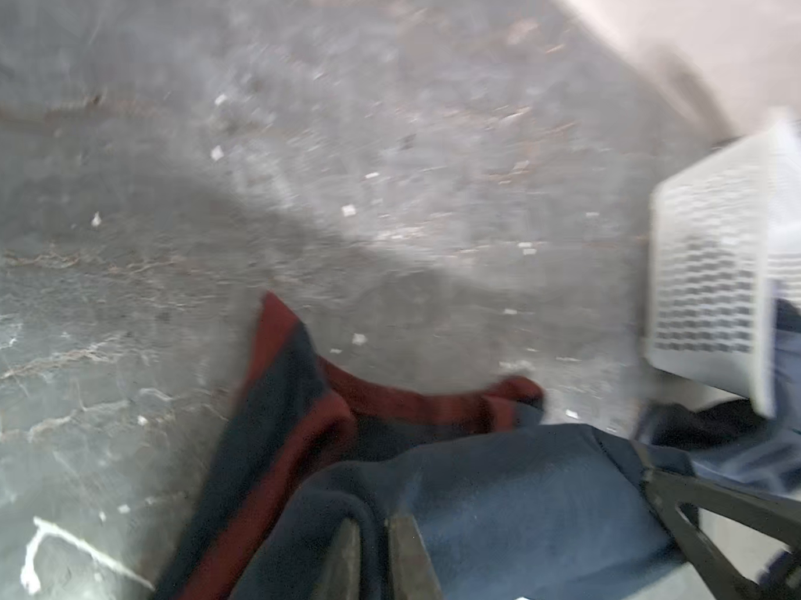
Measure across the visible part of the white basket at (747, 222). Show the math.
Real size ≈ 21.9 cm
Edges: (741, 395), (752, 135)
Apparent size = √((752 - 741)² + (395 - 135)²) = 260 px
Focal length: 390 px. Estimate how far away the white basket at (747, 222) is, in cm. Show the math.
Distance from the camera = focal length · real size / apparent size = 390 · 21.9 / 260 = 32.9 cm
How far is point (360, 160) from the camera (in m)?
0.229
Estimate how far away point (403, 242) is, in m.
0.246
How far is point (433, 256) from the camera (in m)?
0.260
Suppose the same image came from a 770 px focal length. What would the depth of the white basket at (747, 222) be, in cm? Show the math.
Distance from the camera = focal length · real size / apparent size = 770 · 21.9 / 260 = 64.9 cm
